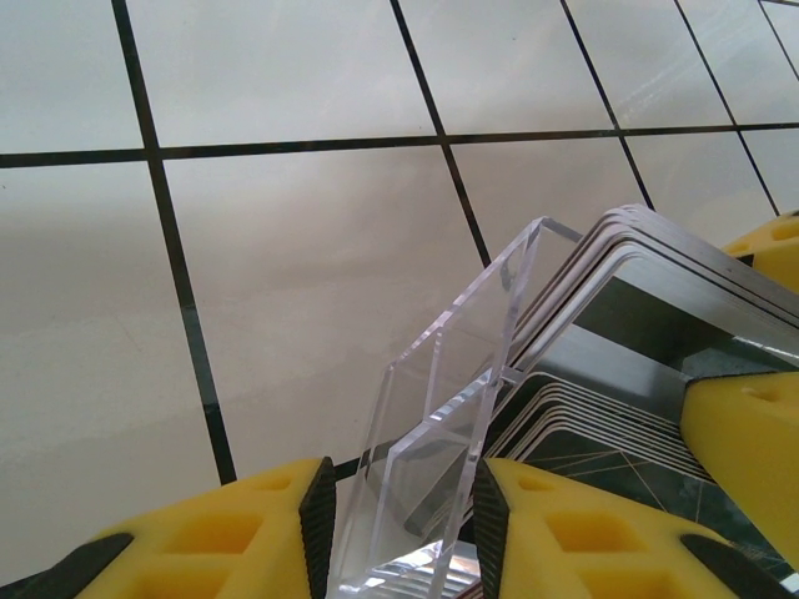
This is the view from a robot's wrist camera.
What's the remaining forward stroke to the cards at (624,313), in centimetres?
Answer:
2.0
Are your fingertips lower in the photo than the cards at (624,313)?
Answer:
yes
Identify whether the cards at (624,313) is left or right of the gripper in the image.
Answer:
right
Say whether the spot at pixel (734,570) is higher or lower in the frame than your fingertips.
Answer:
lower
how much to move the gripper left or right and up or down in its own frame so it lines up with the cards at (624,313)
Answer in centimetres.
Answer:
4.5 to the right; 2.6 up
